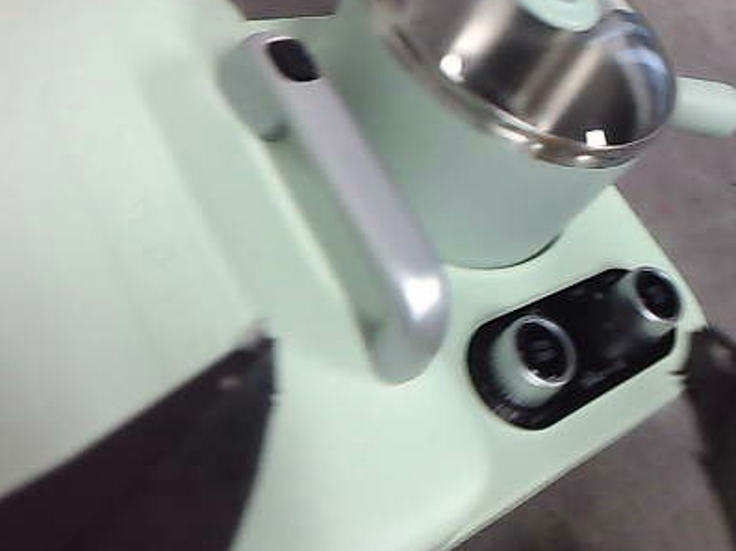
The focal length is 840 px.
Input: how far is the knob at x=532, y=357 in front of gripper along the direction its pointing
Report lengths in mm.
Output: 189 mm
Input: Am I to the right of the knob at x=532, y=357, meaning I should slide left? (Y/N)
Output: N
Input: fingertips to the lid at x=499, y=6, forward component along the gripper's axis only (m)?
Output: 0.253 m
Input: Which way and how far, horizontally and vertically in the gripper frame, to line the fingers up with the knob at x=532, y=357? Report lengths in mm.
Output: right 19 mm; down 128 mm
